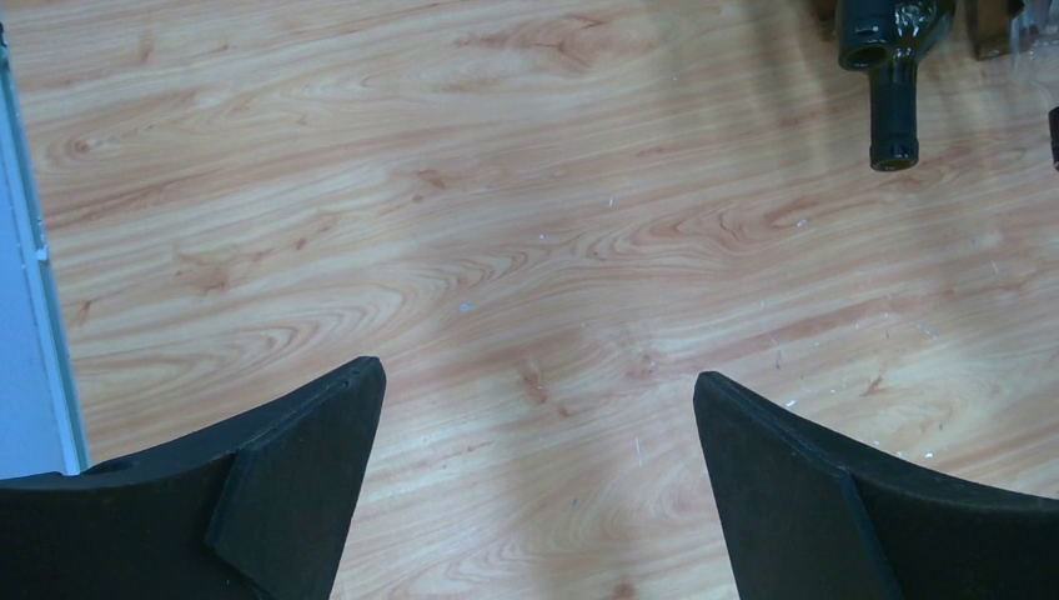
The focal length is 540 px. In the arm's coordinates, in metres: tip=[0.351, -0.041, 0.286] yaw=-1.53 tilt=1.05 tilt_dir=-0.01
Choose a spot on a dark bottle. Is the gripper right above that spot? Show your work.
Dark bottle: pixel (898, 136)
Where the gripper would land: (511, 389)
Error right in the picture ≈ 0.263 m
Error up in the picture ≈ 0.178 m
Picture right, in the arm's axes = (cos(yaw), sin(yaw)) = (cos(-1.53), sin(-1.53)) = (0.041, -0.999)
Picture up, in the arm's axes = (-sin(yaw), cos(yaw)) = (0.999, 0.041)
Move = error right × picture right + error up × picture up = 0.263 × (0.041, -0.999) + 0.178 × (0.999, 0.041) = (0.189, -0.255) m
New position = tip + move = (0.351, -0.041) + (0.189, -0.255) = (0.540, -0.296) m
Length of the move = √(0.189² + (-0.255)²) = 0.317 m
Lined up (within 0.02 m)? 0.317 ≥ 0.02, so no
